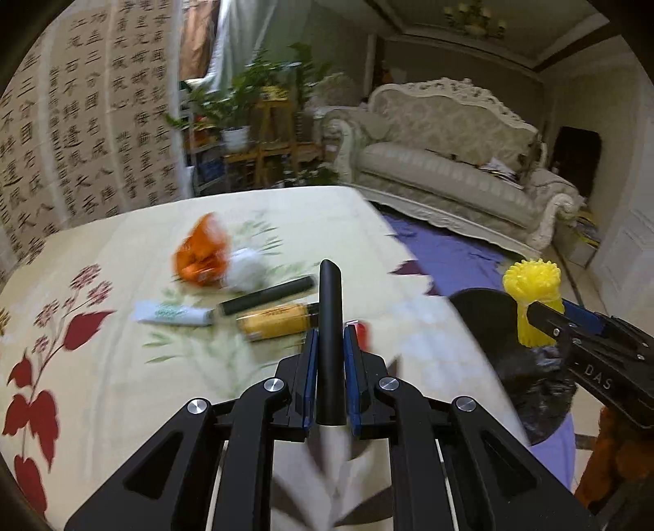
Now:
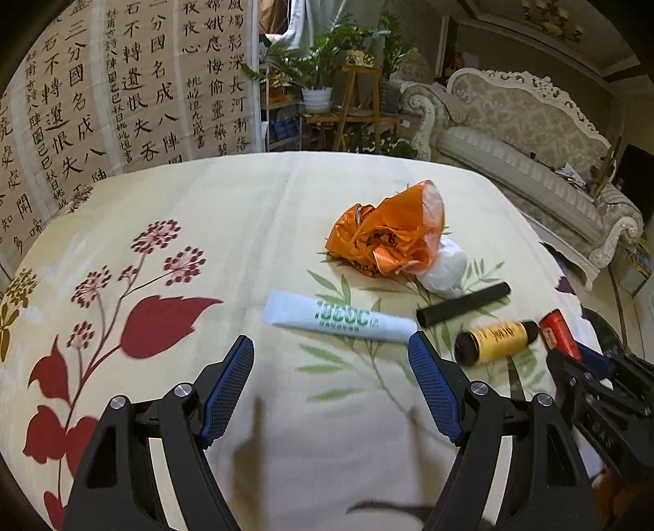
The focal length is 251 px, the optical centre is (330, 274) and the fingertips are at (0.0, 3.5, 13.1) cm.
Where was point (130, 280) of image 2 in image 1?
[69, 306]
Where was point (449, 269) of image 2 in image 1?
[236, 271]
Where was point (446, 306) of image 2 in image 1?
[241, 299]
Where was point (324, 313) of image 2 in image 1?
[159, 310]
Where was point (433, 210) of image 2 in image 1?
[216, 231]
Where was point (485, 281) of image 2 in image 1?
[296, 277]
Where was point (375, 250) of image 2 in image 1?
[188, 266]
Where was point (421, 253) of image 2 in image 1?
[215, 263]
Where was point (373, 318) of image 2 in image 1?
[185, 310]
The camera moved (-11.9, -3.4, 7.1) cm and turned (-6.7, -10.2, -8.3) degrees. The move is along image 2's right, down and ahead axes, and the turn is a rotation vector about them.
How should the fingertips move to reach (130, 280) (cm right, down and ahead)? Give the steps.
Same point in image 1: (69, 306)
Lens distortion: too large to triangulate
Depth ≈ 16.6 cm
Right of the camera ≈ -17.3 cm
Down from the camera ≈ 0.5 cm
From the fingertips = (right, down, depth) - fingertips = (-17.3, 0.5, 16.6) - (0.0, 3.5, 13.1) = (-17.3, -3.0, 3.5) cm
Is that point where the fingertips would close? no
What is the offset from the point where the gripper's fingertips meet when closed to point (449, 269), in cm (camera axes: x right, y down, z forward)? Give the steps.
Same point in image 1: (236, 271)
Lens distortion: too large to triangulate
Depth ≈ 15.3 cm
Right of the camera ≈ 7.9 cm
Down from the camera ≈ -0.3 cm
From the fingertips = (right, down, depth) - fingertips = (7.9, -0.3, 15.3) - (0.0, 3.5, 13.1) = (7.9, -3.8, 2.2) cm
Is that point where the fingertips would close? no
